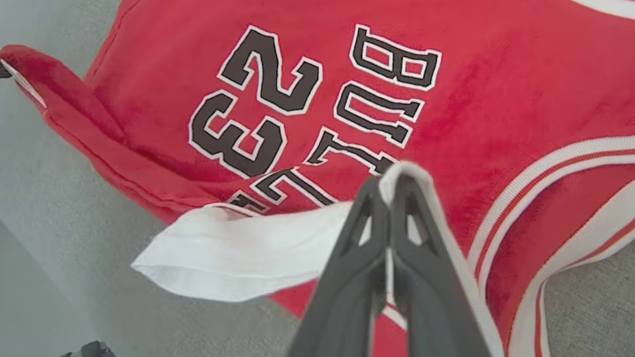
Operator: How far away from the viewer does the surface at (64, 77) sit (centimeters)? Digits only.
Robot: 32.8
Operator: How far away from the viewer does the surface at (134, 347) sit (centimeters)? Digits only.
Robot: 31.4
Operator: How far away from the viewer does the surface at (321, 144) sit (centimeters)? Digits only.
Robot: 25.4
